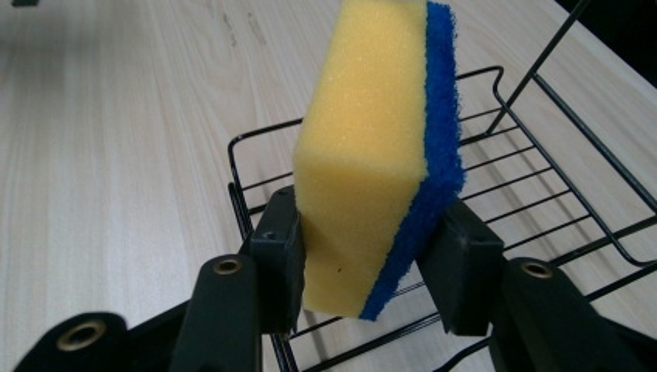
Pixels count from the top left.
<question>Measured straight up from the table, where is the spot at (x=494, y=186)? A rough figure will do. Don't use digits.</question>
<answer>zero centimetres</answer>
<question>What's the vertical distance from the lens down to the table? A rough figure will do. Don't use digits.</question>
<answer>twenty-one centimetres</answer>
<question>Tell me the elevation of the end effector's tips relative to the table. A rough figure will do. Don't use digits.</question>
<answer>eleven centimetres</answer>
